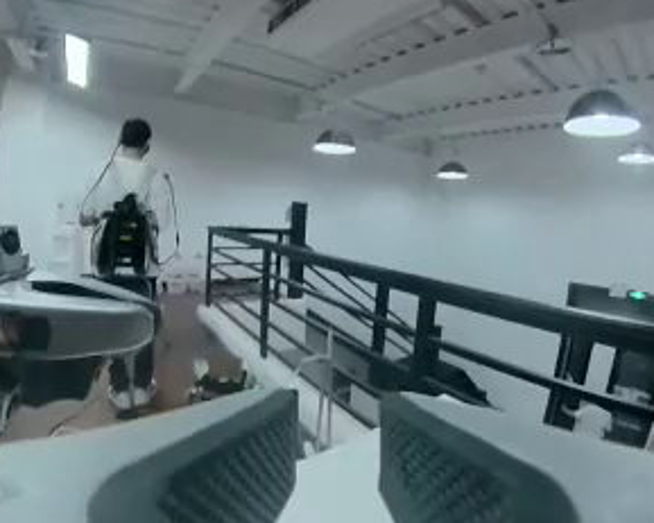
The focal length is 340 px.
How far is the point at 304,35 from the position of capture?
246.3cm

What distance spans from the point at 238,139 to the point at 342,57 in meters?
1.977

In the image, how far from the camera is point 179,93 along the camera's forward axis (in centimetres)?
411.5

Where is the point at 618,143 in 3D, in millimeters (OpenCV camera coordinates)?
(4425, -1696, 3994)

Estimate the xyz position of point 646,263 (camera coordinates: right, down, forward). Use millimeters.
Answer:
(4672, 146, 3906)

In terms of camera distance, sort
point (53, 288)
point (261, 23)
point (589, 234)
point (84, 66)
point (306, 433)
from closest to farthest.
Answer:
point (53, 288) < point (306, 433) < point (84, 66) < point (261, 23) < point (589, 234)

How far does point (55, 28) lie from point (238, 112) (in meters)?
2.597

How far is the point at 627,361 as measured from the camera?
449.2 cm

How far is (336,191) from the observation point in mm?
5751

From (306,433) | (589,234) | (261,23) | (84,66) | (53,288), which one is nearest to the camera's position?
(53,288)

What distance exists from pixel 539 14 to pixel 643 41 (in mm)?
1650

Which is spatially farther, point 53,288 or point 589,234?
point 589,234

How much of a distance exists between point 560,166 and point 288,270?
4630 millimetres

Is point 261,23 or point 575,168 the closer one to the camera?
point 261,23

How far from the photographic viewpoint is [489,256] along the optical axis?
5972 mm

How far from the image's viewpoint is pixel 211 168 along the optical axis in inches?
180.38

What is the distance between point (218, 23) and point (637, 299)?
6.655m

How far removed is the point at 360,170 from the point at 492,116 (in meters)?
2.464

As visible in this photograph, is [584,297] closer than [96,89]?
No

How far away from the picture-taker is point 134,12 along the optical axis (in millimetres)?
2549

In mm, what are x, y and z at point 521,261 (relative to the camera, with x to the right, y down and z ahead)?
(3406, 50, 5507)

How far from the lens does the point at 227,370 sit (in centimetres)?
204.0

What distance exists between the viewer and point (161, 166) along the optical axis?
418.6 centimetres
